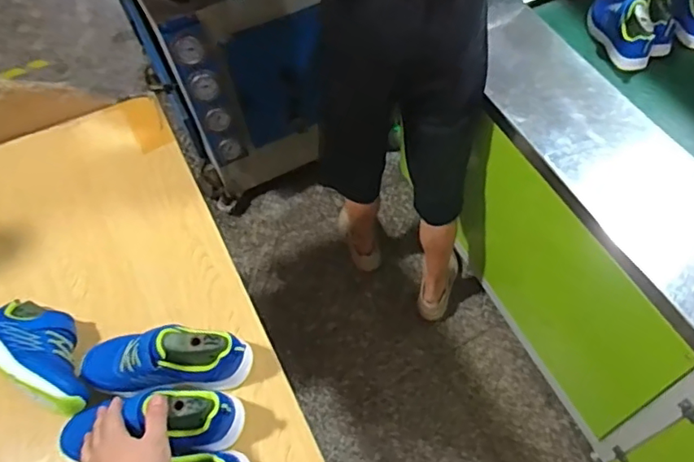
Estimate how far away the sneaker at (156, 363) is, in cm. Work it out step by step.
Edge pixels: (81, 361), (253, 356)
Real size across the line of sight: about 22.5 cm
Size in pixels = sqrt((253 - 81)^2 + (361 - 356)^2) = 172 px
Focal length: about 550 px
Distance = focal length * real size / size in pixels = 550 * 22.5 / 172 = 71.9 cm
